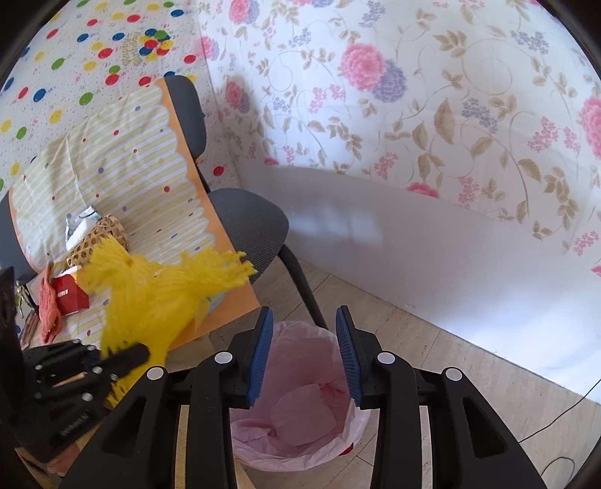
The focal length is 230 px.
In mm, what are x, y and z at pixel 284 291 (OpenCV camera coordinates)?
(-70, 129, 858)

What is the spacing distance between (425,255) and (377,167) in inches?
9.62

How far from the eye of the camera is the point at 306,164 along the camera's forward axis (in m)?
0.627

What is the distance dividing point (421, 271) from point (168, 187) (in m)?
0.678

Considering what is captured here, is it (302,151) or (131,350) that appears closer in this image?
(131,350)

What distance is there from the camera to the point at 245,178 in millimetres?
887

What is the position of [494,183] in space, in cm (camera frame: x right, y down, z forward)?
(35.5, -13.5, 30.2)

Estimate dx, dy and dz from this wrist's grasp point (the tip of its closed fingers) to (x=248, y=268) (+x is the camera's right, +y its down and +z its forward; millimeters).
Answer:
(-68, -22, 148)

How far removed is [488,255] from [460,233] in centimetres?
8.6

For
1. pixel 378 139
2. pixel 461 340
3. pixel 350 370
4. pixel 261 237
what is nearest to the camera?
pixel 350 370

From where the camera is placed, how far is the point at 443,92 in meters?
0.274

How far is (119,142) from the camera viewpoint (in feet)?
1.201

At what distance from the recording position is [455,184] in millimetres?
369

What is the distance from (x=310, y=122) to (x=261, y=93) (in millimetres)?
203

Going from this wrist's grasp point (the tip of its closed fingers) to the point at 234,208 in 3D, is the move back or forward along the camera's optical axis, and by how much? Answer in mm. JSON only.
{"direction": "forward", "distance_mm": 249}

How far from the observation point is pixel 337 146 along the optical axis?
518 mm

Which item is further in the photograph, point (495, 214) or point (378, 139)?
point (378, 139)

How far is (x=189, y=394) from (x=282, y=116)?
0.672 meters

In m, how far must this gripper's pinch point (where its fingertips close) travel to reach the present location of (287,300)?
0.707

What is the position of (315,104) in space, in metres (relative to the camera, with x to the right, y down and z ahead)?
(0.030, -0.371, 0.476)

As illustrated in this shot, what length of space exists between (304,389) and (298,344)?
120mm

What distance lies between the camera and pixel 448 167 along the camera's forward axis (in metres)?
0.359

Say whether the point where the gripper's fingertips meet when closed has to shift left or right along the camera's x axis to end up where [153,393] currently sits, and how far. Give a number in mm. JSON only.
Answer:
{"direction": "left", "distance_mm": 50}

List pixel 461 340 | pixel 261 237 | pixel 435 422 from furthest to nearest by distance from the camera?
pixel 461 340, pixel 261 237, pixel 435 422

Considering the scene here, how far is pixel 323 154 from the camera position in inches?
22.18

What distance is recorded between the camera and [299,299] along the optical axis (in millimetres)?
814

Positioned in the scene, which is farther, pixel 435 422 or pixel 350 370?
pixel 350 370
